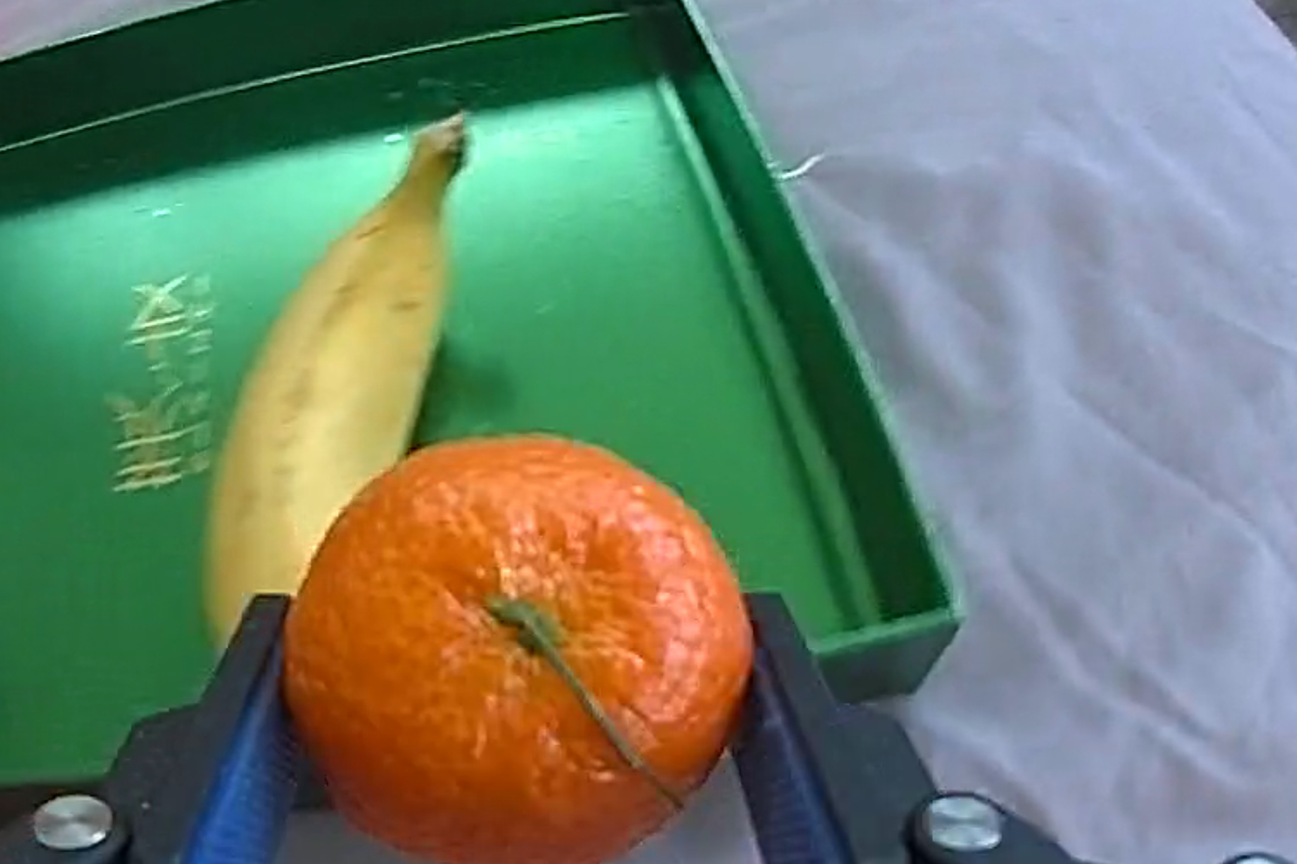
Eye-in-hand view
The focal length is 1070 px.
To drag the banana toward the middle of the image, which side of it do you hold, right or left? -> Right.
If the camera pans steadily, which direction, right or left, makes the banana drop out of view soonest? -> Right.
